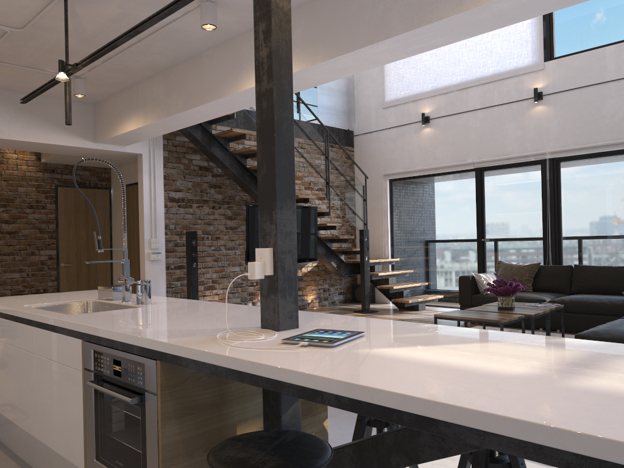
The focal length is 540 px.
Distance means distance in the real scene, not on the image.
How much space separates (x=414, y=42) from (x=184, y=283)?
15.2ft

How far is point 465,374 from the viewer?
123 centimetres

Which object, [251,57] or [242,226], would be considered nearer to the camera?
[251,57]

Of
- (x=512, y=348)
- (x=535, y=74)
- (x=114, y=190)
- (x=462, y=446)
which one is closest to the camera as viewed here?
(x=462, y=446)

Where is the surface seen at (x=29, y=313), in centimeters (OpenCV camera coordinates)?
(-140, 35, 268)

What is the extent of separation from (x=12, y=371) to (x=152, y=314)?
1.05m

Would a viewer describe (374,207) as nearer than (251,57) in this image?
No

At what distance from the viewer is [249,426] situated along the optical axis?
205 cm

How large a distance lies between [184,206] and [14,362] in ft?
13.8

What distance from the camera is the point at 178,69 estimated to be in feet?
16.0

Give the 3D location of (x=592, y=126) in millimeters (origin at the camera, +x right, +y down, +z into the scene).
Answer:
(3442, -1421, 6628)

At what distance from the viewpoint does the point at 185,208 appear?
6974 mm

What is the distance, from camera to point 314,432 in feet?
7.53

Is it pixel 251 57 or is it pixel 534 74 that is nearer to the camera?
pixel 251 57

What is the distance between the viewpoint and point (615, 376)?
1176 mm

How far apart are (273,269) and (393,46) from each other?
2.04 m

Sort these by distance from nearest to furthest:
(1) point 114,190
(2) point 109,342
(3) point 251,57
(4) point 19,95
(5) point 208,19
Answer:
(2) point 109,342
(5) point 208,19
(3) point 251,57
(4) point 19,95
(1) point 114,190

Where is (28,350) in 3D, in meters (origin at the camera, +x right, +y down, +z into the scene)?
(-1.43, 0.54, 2.73)

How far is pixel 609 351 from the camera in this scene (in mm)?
1441

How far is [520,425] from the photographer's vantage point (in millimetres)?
915

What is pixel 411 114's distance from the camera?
27.9 ft

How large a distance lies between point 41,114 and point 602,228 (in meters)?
6.63

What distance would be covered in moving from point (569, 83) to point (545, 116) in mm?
465
